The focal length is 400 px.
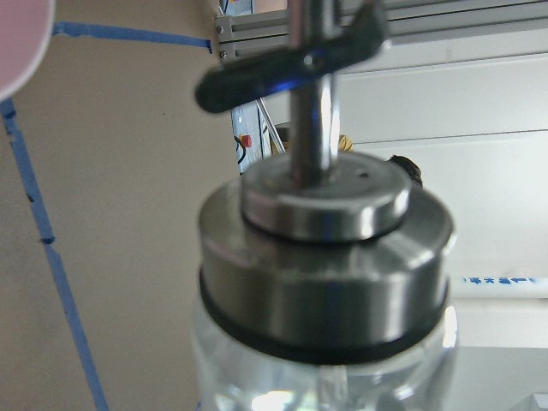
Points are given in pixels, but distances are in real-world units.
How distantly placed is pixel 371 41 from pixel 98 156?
218 millimetres

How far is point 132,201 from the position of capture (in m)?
0.341

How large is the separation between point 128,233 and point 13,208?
11.3 centimetres

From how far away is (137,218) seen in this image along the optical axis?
34.8 centimetres

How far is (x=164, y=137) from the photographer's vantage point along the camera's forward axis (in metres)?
0.403

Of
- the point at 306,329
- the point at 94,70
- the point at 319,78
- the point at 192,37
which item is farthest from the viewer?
the point at 192,37

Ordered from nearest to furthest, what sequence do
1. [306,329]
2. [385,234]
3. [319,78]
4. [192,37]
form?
[319,78] < [306,329] < [385,234] < [192,37]

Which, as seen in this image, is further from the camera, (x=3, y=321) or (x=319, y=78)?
(x=3, y=321)

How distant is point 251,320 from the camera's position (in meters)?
0.222

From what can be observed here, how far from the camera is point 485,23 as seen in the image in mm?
483

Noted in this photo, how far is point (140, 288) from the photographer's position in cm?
34.8

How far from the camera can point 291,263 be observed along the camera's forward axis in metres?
0.210

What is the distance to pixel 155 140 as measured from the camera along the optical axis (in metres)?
0.383

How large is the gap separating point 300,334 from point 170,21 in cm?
36.3

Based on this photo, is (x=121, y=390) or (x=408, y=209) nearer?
(x=408, y=209)

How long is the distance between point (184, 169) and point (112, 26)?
0.538ft

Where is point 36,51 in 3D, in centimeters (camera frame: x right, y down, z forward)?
(-14.8, -9.5, 24.4)

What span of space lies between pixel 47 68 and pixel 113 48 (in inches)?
3.20

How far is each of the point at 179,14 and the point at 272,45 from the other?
139mm

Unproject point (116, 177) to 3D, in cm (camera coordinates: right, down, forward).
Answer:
(-12.8, -2.1, 32.1)

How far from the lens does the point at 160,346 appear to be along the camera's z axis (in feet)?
1.235

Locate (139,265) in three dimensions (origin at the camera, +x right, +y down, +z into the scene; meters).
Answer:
(-0.118, 0.054, 0.348)

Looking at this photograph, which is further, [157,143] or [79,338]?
[157,143]
